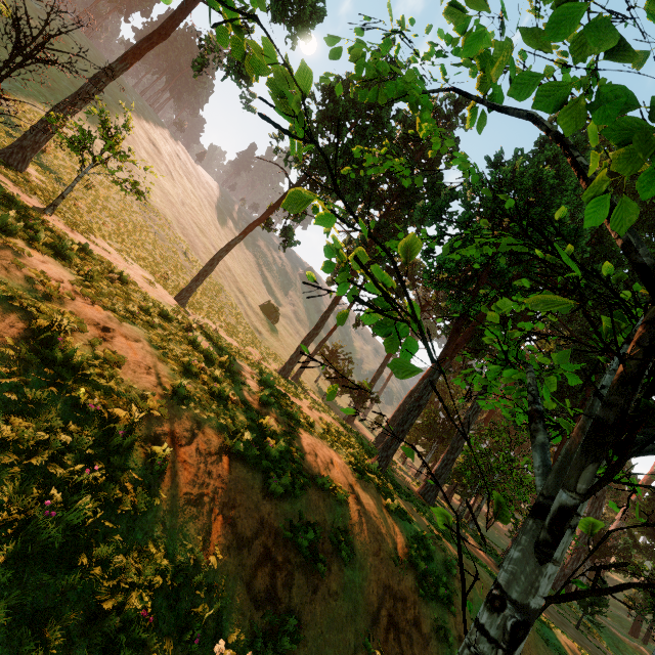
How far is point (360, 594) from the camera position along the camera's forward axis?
8.17 m

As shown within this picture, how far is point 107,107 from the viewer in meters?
45.0

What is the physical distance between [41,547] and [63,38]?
69.8 m

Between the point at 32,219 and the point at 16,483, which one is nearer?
the point at 16,483

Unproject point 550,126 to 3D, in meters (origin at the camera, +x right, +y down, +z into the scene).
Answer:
(2.52, -2.27, 3.70)

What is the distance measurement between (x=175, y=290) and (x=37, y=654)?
22.5 meters

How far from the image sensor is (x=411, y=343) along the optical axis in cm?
290

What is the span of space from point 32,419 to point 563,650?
745 inches

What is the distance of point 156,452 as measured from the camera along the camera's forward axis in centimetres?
615

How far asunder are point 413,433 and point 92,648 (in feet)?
155

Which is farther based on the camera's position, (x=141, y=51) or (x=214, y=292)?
(x=214, y=292)

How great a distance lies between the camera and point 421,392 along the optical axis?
16.2 metres

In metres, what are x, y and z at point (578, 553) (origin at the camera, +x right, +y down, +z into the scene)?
(22.25, 19.98, 29.00)

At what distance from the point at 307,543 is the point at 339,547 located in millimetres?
1258

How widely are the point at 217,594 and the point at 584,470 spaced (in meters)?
6.25

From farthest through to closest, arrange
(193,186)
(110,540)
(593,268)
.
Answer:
(193,186) > (110,540) > (593,268)

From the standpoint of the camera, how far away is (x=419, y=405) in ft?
52.5

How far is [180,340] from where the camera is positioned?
36.8 ft

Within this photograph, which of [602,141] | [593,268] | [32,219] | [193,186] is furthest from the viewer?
[193,186]

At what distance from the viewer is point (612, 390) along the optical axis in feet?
6.63

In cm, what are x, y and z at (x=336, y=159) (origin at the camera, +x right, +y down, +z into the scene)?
(7, -138, 268)

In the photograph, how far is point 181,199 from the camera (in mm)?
48969
